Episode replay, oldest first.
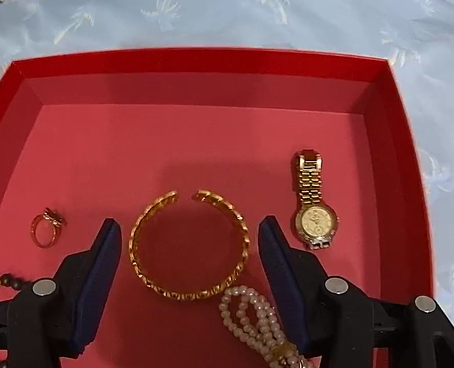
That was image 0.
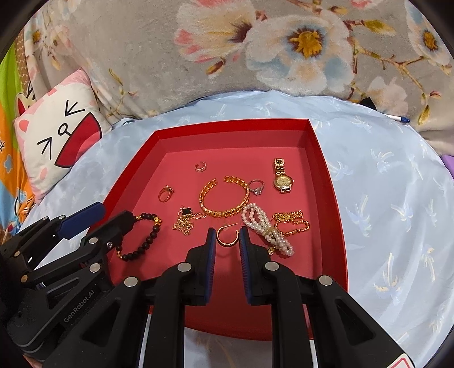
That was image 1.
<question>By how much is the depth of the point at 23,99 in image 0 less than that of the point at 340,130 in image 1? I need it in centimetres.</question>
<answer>4.5 cm</answer>
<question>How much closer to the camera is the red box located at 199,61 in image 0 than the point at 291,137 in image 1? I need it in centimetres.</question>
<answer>6.8 cm</answer>
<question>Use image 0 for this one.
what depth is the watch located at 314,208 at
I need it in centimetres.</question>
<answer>~16.0 cm</answer>
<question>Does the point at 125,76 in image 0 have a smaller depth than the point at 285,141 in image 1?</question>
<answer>yes</answer>
